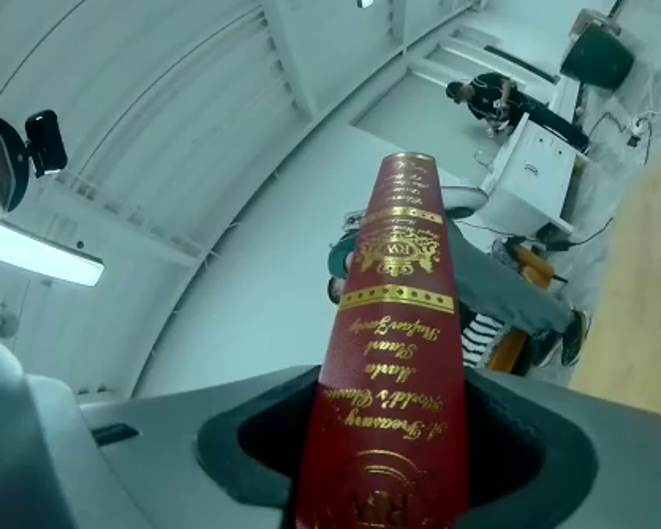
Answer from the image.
Input: Tell me the distance from the viewpoint to the spot at column 307, row 138. Use feet. Reply in plain English.
Output: Seen from the camera, the spot at column 307, row 138 lies at a depth of 8.6 feet.
Input: delta depth the spot at column 220, row 272 vs the spot at column 559, row 150 (feet)? Reply in plain English.
Output: From the camera, the spot at column 220, row 272 is more distant than the spot at column 559, row 150 by 3.6 feet.
Input: how far away is the spot at column 241, row 109 from the camera in this shot
Use feet. Reply in plain English.
Output: Measured from the camera, the spot at column 241, row 109 is 6.3 feet away.
Input: Quick check: how far is the spot at column 241, row 109 from the spot at column 307, row 138 (feet)? Reply in plain English.
Output: The distance from the spot at column 241, row 109 to the spot at column 307, row 138 is 2.9 feet.
Input: How far away from the viewer does the spot at column 285, row 40 sit (feet)? Reply in plain English.
Output: The depth at the spot at column 285, row 40 is 5.1 feet.
